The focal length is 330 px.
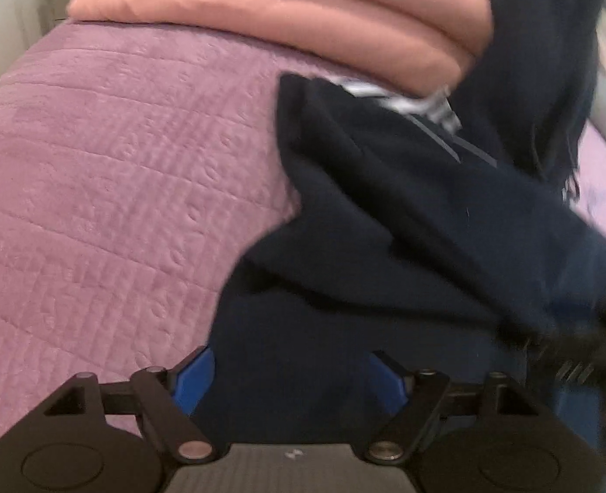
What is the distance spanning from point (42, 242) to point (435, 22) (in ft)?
1.287

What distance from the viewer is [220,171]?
0.639 ft

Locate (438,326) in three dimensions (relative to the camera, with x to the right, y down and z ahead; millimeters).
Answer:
(84, 49, 180)

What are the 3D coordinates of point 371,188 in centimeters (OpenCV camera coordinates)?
(4.2, -3.5, 18.9)

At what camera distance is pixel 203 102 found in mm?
215

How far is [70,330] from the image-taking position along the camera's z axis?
134 millimetres

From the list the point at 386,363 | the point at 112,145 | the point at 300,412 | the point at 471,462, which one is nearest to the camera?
the point at 471,462

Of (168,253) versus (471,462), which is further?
(168,253)

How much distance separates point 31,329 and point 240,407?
0.416 feet

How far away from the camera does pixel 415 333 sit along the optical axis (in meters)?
0.175

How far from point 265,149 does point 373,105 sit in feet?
0.288

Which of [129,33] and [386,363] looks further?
[129,33]

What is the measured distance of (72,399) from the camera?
0.217 ft

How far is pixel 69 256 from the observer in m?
0.149

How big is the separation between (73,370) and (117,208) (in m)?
0.097

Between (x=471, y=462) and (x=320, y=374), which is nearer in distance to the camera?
(x=471, y=462)

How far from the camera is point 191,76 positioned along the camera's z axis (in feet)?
0.735

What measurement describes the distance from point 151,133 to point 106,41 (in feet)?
0.508

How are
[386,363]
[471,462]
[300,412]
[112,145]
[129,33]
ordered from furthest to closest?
[129,33] > [112,145] > [300,412] > [386,363] > [471,462]

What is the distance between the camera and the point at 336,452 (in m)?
0.054

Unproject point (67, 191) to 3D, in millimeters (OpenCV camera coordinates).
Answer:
(-150, -37, 161)

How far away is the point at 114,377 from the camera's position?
0.133 m

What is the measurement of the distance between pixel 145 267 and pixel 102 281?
0.027m
